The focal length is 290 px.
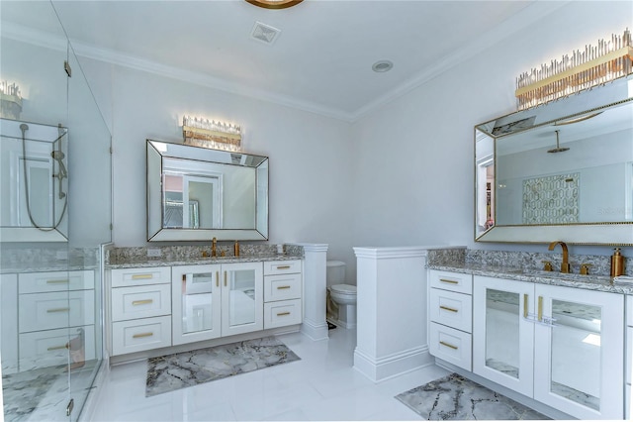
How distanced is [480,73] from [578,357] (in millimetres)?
2304

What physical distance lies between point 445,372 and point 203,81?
3692mm

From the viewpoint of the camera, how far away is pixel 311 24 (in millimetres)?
2432

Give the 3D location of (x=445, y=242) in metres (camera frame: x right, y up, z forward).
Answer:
(1.28, -0.31, 2.89)

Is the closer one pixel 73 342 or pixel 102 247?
pixel 73 342

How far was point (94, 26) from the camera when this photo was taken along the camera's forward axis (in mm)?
2475

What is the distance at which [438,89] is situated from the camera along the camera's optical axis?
119 inches

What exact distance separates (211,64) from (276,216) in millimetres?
1817

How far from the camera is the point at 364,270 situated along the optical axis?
2344mm

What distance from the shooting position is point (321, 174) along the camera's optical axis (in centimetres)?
410

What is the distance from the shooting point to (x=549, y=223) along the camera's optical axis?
6.91 ft

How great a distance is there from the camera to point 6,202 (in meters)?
1.04

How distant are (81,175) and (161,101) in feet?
5.12

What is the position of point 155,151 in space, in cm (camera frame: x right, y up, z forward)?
(-164, 61, 298)

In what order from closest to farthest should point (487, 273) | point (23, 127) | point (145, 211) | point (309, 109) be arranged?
1. point (23, 127)
2. point (487, 273)
3. point (145, 211)
4. point (309, 109)

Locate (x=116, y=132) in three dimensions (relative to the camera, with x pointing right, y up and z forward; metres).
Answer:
(-1.98, 0.78, 2.87)

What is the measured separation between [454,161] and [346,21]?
161 centimetres

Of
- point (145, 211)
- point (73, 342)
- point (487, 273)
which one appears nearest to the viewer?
point (73, 342)

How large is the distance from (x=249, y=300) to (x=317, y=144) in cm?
228

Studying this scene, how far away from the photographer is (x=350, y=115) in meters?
4.26

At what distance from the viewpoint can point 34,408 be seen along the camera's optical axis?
1.22 metres

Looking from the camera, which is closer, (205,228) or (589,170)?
(589,170)
